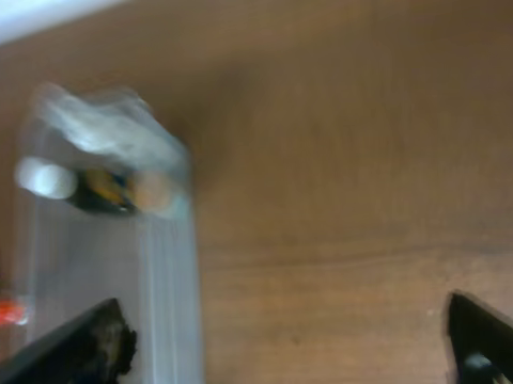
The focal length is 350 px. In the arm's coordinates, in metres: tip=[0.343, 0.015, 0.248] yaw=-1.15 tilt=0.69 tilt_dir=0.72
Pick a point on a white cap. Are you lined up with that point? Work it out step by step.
White cap: at (43, 177)
Where the gripper would land if lowered vertically: (337, 284)
Offset right in the image ~ -0.248 m
Offset up in the image ~ 0.094 m
Image right, in the arm's axes = (cos(yaw), sin(yaw)) = (cos(-1.15), sin(-1.15)) = (0.408, -0.913)
Image up, in the arm's axes = (-sin(yaw), cos(yaw)) = (0.913, 0.408)
Move = offset right * image right + offset up * image up = -0.248 * (0.408, -0.913) + 0.094 * (0.913, 0.408) = (-0.015, 0.265) m
Target = tip + move = (0.343, 0.015) + (-0.015, 0.265) = (0.328, 0.280) m
Distance to move = sqrt((-0.015)**2 + 0.265**2) = 0.265 m
Lined up (within 0.02 m)? 0.265 >= 0.02, so no
